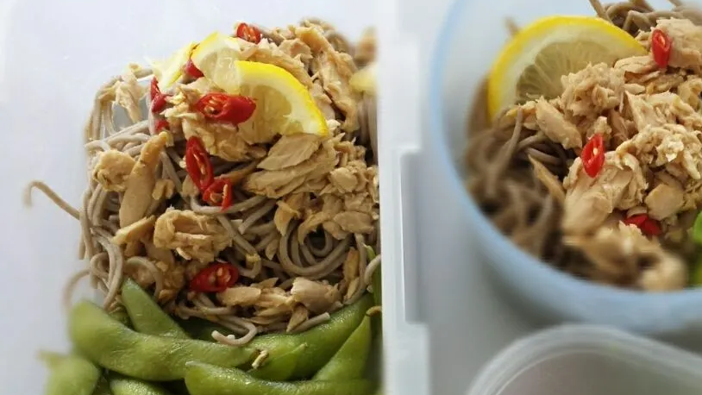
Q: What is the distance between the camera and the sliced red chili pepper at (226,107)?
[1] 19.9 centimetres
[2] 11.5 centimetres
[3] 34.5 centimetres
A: 3
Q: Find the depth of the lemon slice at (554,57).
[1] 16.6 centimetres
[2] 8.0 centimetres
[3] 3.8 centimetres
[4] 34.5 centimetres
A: 4
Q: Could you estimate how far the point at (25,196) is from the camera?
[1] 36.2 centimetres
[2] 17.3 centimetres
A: 1
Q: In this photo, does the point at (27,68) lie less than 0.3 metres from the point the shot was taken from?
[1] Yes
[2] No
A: 2
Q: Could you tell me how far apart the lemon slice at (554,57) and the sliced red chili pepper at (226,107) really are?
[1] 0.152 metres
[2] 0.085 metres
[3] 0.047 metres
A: 2
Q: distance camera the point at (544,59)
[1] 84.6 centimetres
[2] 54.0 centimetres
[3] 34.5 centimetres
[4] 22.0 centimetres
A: 3
